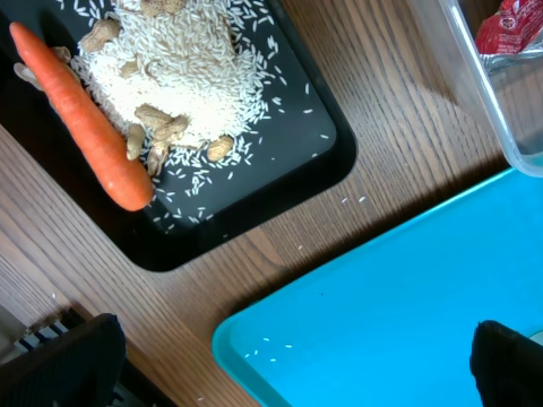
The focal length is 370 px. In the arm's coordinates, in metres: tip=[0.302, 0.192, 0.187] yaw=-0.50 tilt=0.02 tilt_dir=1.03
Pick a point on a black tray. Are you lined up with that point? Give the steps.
Black tray: at (301, 162)
Spot straight below the gripper: (298, 138)
Gap right in the picture: about 0.002 m
Gap up in the picture: about -0.019 m
Picture right, in the arm's axes = (cos(yaw), sin(yaw)) = (cos(-0.50), sin(-0.50)) = (0.878, -0.479)
Picture up, in the arm's axes = (-sin(yaw), cos(yaw)) = (0.479, 0.878)
Move = gap right * picture right + gap up * picture up = 0.002 * (0.878, -0.479) + (-0.019) * (0.479, 0.878) = (-0.007, -0.018) m
New position = tip + move = (0.302, 0.192) + (-0.007, -0.018) = (0.295, 0.174) m
Distance to move = sqrt((-0.007)^2 + (-0.018)^2) = 0.019 m
Lined up (within 0.02 m)? 0.019 < 0.02, so yes
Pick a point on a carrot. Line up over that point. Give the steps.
Carrot: at (122, 176)
Spot straight below the gripper: (298, 138)
Gap right in the picture: about -0.122 m
Gap up in the picture: about -0.022 m
Picture right, in the arm's axes = (cos(yaw), sin(yaw)) = (cos(-0.50), sin(-0.50)) = (0.878, -0.479)
Picture up, in the arm's axes = (-sin(yaw), cos(yaw)) = (0.479, 0.878)
Move = gap right * picture right + gap up * picture up = -0.122 * (0.878, -0.479) + (-0.022) * (0.479, 0.878) = (-0.118, 0.039) m
New position = tip + move = (0.302, 0.192) + (-0.118, 0.039) = (0.184, 0.231) m
Distance to move = sqrt((-0.118)^2 + 0.039^2) = 0.124 m
Already lined up (within 0.02 m)? 0.124 >= 0.02, so no
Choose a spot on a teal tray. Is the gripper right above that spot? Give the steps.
Teal tray: at (529, 254)
Spot straight below the gripper: (298, 138)
Gap right in the picture: about 0.199 m
Gap up in the picture: about -0.099 m
Picture right, in the arm's axes = (cos(yaw), sin(yaw)) = (cos(-0.50), sin(-0.50)) = (0.878, -0.479)
Picture up, in the arm's axes = (-sin(yaw), cos(yaw)) = (0.479, 0.878)
Move = gap right * picture right + gap up * picture up = 0.199 * (0.878, -0.479) + (-0.099) * (0.479, 0.878) = (0.127, -0.182) m
New position = tip + move = (0.302, 0.192) + (0.127, -0.182) = (0.429, 0.010) m
Distance to move = sqrt(0.127^2 + (-0.182)^2) = 0.222 m
Lined up (within 0.02 m)? 0.222 >= 0.02, so no
